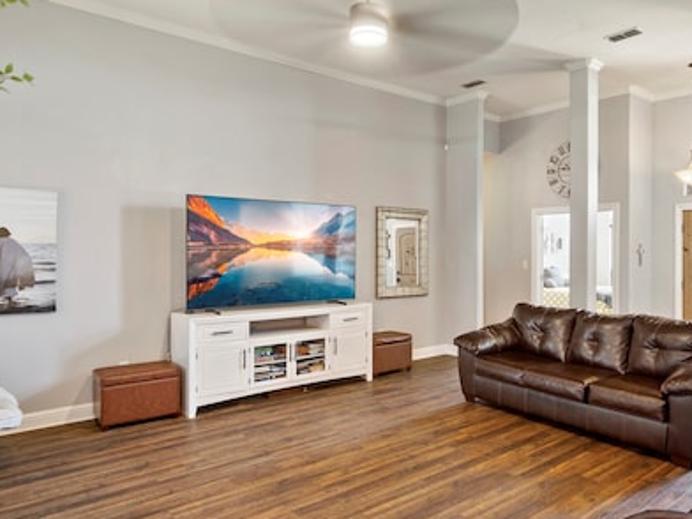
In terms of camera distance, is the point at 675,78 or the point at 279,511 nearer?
the point at 279,511

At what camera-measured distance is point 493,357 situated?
14.9ft

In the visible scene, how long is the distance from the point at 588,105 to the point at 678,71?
55.0 inches

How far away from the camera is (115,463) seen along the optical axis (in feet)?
12.1

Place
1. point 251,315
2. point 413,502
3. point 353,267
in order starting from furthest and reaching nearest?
point 353,267 → point 251,315 → point 413,502

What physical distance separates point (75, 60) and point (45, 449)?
9.97 feet

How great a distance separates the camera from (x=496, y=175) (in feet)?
26.0

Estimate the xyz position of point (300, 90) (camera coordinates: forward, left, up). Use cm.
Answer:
(580, 46, 185)

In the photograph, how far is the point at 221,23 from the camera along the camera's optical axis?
4.89 meters

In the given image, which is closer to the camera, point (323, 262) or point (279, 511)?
point (279, 511)

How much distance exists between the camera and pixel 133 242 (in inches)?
192

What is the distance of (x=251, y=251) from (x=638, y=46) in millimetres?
4428

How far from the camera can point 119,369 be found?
15.1 ft

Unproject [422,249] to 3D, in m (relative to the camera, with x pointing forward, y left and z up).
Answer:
(6.79, -1.04, 0.13)

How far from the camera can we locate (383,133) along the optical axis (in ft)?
21.2

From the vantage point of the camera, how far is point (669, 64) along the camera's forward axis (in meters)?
5.38

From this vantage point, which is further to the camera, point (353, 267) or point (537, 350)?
point (353, 267)

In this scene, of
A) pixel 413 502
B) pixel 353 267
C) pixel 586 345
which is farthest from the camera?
pixel 353 267

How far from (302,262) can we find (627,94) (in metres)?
4.65

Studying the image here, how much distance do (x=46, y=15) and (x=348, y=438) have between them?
4098 millimetres

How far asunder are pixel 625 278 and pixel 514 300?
1.69m

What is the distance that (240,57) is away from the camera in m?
5.41

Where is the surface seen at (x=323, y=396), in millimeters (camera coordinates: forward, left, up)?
(5146, 190, -1342)
